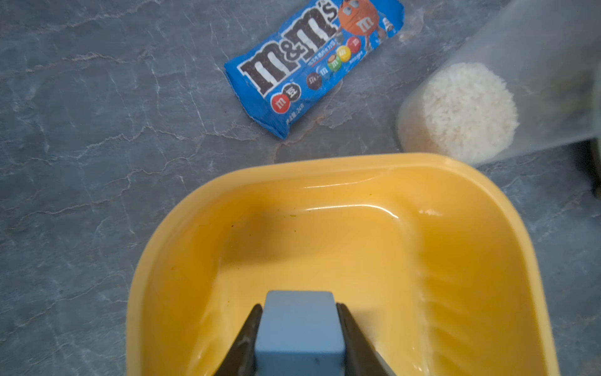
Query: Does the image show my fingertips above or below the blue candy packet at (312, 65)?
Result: below
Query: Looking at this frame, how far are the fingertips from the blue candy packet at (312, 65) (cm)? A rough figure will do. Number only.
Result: 14
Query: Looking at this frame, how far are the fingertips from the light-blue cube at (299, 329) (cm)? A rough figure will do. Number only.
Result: 2
